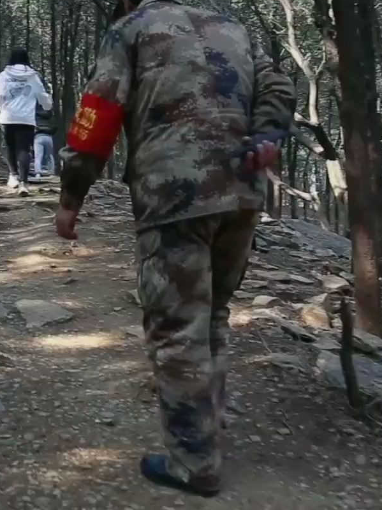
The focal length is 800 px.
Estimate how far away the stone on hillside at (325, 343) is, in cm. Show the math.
Opposite edges: (310, 344), (340, 347)
Physical span ≈ 21.7 cm
Span in the image = sqrt((340 - 310)^2 + (347 - 344)^2) = 30 px
Depth = focal length * physical span / span in the image = 800 * 21.7 / 30 = 578.7 cm
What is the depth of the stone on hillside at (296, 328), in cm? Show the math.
Opposite edges: (274, 317), (313, 342)
Physical span ≈ 35.5 cm
Span in the image = sqrt((313 - 274)^2 + (342 - 317)^2) = 46 px
Depth = focal length * physical span / span in the image = 800 * 35.5 / 46 = 617.4 cm
